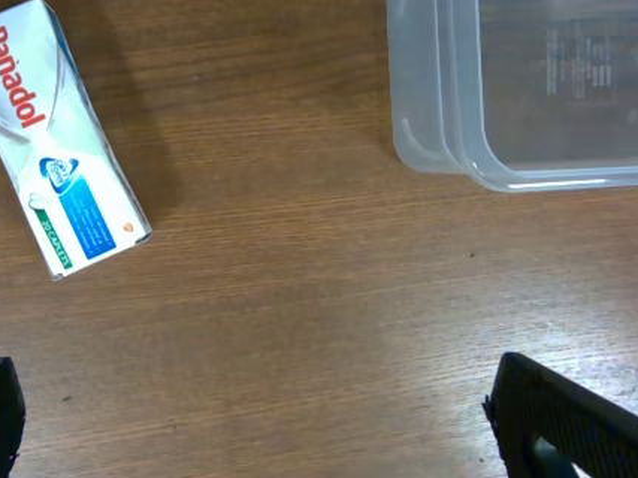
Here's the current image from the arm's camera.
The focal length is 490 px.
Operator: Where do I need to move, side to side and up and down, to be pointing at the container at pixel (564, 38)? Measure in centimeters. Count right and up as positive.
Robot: 17.2, 4.0
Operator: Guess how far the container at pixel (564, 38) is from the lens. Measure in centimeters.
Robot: 27.3
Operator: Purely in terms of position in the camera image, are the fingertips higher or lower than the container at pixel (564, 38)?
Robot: lower
